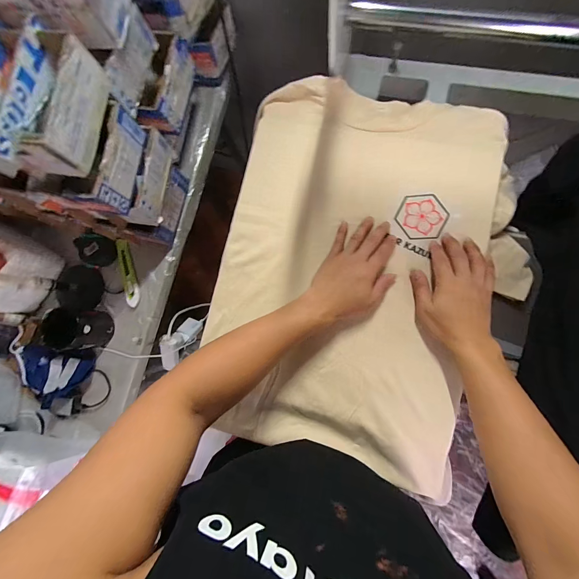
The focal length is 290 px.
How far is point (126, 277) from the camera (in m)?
0.629
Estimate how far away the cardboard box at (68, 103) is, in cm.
38.2
